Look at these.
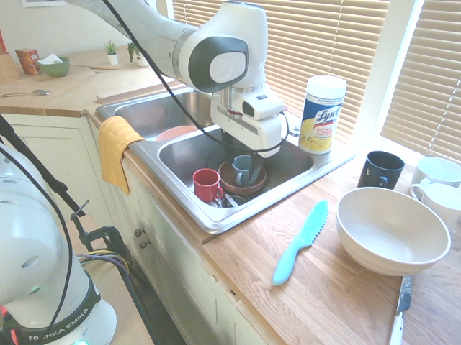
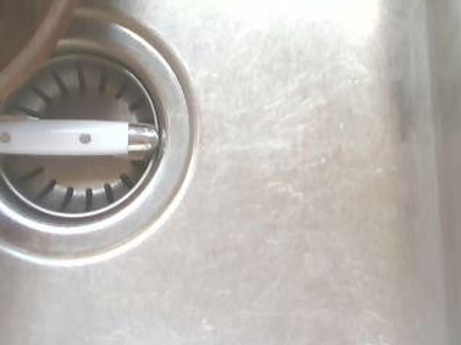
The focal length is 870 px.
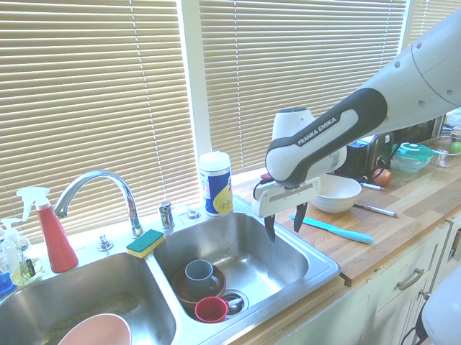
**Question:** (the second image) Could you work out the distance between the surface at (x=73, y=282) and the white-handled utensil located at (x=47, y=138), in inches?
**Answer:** 2.6 in

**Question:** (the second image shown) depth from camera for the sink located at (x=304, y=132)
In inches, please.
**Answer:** 15.6 in

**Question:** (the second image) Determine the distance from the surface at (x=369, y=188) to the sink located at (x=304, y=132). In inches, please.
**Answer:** 1.5 in

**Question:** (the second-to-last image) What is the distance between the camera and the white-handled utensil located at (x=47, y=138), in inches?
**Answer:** 15.3 in

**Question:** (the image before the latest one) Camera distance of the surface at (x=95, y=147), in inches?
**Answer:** 15.3 in

